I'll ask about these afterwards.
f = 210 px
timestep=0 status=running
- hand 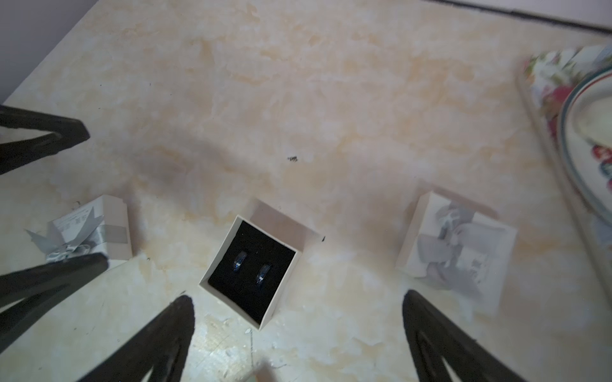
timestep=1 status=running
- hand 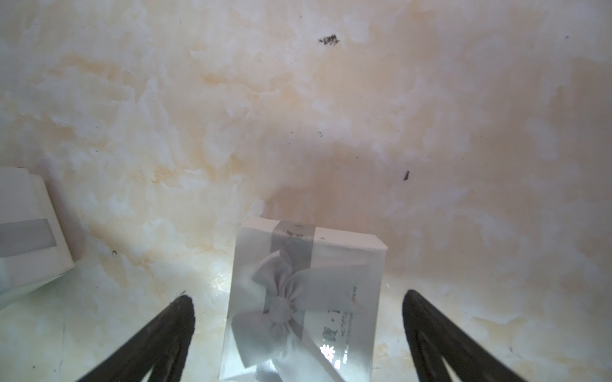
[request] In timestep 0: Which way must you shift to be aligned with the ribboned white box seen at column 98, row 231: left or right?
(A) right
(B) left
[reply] B
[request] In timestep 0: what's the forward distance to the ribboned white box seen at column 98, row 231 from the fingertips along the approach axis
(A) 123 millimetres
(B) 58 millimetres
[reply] A
